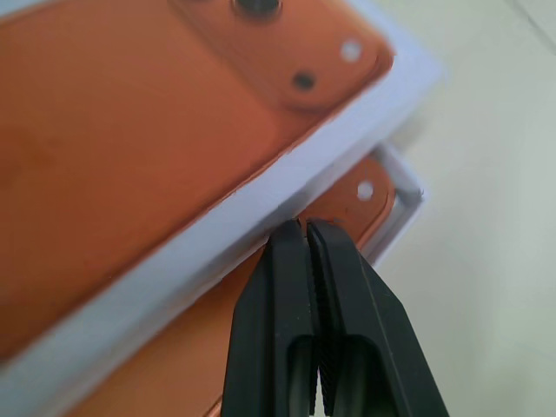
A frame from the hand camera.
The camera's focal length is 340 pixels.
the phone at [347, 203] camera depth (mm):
108
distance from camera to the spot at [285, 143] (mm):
94
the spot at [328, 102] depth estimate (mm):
99
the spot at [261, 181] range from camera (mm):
87
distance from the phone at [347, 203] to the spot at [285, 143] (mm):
29
